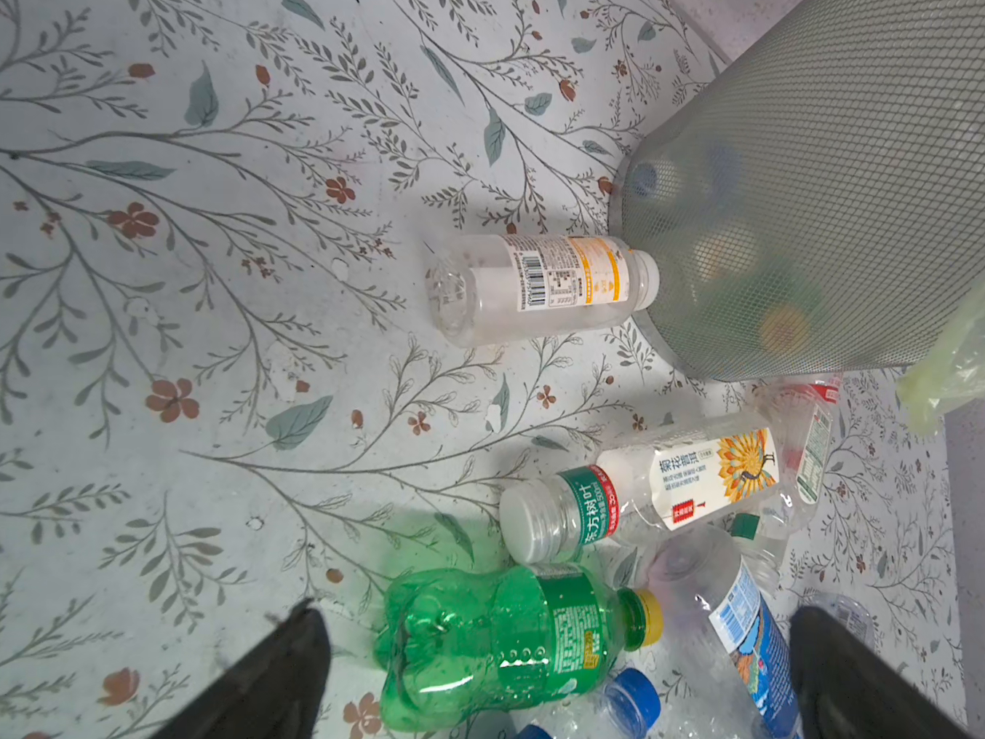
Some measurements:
State whether the green bottle at (505, 643) appears to the left or right of the gripper in the photo. Answer: Left.
Which side of the green bottle at (505, 643) is the blue-label bottle at (746, 627) on in the image, left or right? Answer: Right.
Lateral alignment with the sunflower-label bottle at (670, 483): which direction should the gripper move? Answer: Right.
Which lateral direction increases the gripper's distance from the white-capped bottle at (535, 286)? Answer: Right.
Along the camera's axes, how far is it from the bin at (890, 173) to the white-capped bottle at (535, 286) in each of left/right, up/down and forward/back? [centimetres] Answer: 17.0 centimetres left; 4.5 centimetres down; 3.4 centimetres forward.
Which vertical direction in the frame gets the white-capped bottle at (535, 286) over to the green bottle at (505, 643)? Answer: Down.
Measured from the bin at (890, 173), is the sunflower-label bottle at (670, 483) up or down in the camera frame? Answer: Down.
